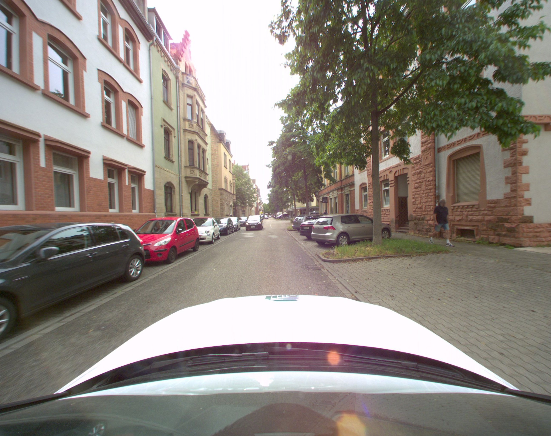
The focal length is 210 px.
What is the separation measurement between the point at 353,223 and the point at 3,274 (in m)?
9.52

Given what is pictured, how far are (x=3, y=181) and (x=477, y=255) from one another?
44.9 feet

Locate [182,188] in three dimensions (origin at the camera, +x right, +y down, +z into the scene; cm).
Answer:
(-729, -206, 1547)

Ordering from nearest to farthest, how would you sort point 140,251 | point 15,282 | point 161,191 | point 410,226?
point 15,282 → point 140,251 → point 410,226 → point 161,191

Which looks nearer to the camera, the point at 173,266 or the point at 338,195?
the point at 173,266

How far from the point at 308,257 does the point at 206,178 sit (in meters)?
14.7

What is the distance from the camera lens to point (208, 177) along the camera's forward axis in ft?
75.4

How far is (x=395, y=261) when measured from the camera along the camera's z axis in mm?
6049

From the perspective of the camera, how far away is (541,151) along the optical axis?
696 centimetres

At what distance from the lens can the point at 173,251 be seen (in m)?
7.05

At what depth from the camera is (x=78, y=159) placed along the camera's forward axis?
295 inches

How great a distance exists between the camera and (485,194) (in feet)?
25.8

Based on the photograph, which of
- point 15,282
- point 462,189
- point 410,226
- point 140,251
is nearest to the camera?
point 15,282

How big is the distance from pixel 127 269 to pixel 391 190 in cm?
1437

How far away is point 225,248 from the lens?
32.0 ft

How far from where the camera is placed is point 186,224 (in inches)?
332

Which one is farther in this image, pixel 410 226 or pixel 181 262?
pixel 410 226

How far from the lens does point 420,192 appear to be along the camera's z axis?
11022mm

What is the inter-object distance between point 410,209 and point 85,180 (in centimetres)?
1526

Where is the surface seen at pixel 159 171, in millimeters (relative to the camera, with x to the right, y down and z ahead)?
(-7360, -2707, 12647)

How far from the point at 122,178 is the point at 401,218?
15758 millimetres

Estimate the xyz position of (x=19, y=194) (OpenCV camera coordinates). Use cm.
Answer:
(-722, -61, 573)

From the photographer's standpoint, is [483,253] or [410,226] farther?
[410,226]
